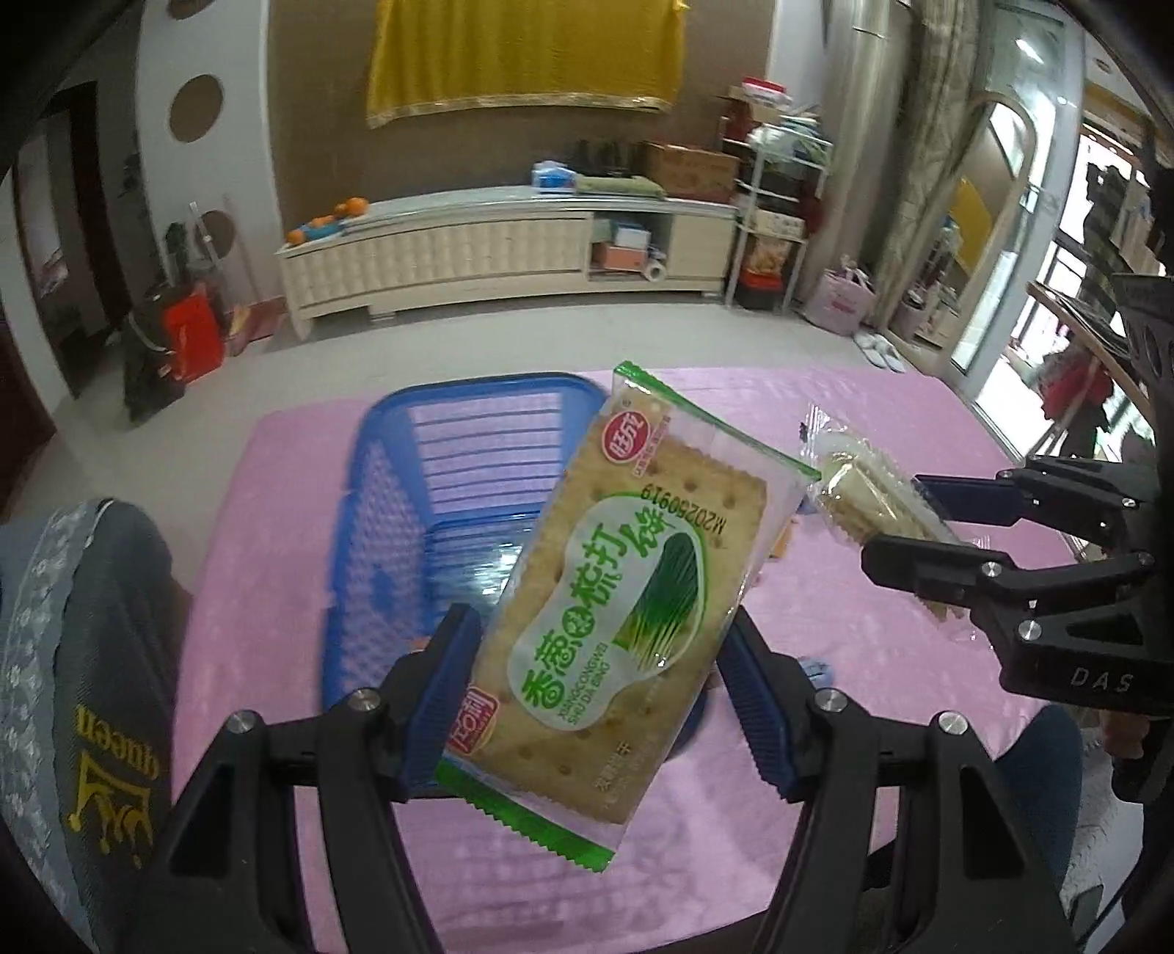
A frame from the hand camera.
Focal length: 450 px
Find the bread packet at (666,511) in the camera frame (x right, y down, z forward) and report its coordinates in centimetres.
(1.8, 0.5, 11.0)

